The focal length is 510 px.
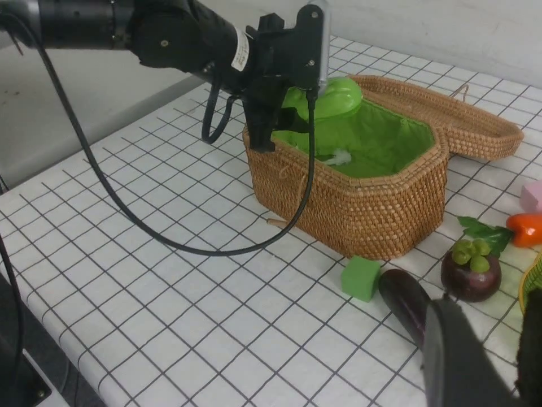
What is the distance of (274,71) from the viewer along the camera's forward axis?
498 mm

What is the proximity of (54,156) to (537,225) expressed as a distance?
81.8 centimetres

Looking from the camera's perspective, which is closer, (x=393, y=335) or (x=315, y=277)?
(x=393, y=335)

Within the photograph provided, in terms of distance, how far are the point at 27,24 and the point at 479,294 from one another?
485 millimetres

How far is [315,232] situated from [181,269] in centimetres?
18.5

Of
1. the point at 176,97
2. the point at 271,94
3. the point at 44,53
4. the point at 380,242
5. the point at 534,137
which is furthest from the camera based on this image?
the point at 176,97

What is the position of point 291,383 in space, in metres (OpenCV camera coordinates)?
(0.021, 0.186, 0.527)

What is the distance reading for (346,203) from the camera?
0.565 meters

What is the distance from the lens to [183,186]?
82.4 centimetres

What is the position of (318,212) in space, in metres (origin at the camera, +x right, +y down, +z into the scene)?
(0.058, 0.011, 0.623)

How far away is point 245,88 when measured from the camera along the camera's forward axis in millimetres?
497

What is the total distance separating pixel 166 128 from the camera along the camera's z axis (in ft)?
3.200

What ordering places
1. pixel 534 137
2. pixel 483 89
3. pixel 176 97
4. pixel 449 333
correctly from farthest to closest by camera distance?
pixel 176 97
pixel 483 89
pixel 534 137
pixel 449 333

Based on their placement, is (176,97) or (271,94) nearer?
(271,94)

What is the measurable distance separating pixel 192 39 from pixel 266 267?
0.326 m

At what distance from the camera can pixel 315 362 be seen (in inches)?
21.32

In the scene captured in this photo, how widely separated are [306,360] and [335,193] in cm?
18.4

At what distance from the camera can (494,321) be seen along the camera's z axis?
541 mm

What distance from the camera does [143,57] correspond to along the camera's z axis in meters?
0.420

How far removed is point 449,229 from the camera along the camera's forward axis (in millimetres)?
655

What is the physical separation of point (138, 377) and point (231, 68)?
1.137 ft

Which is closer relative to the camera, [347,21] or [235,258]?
[235,258]

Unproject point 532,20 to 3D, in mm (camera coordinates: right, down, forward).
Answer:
(434, -305, 845)
